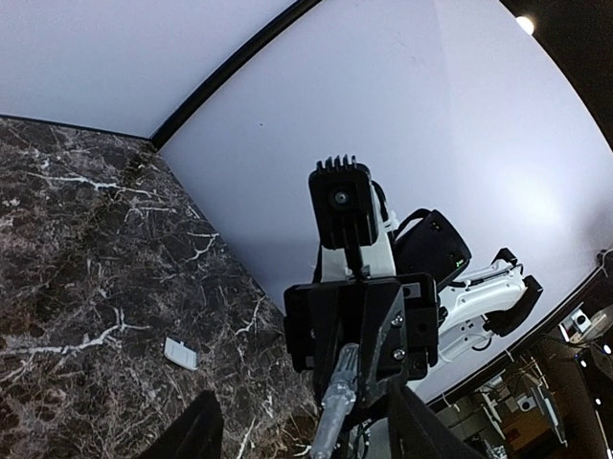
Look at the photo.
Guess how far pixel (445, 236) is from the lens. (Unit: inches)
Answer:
Roughly 10.3 in.
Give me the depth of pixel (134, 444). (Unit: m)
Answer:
About 0.250 m.
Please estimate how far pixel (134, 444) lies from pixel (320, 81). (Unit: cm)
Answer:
roughly 77.0 cm
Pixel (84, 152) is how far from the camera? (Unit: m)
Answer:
I'd estimate 0.484 m.
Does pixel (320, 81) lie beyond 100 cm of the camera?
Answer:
Nope
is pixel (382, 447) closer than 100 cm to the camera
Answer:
Yep
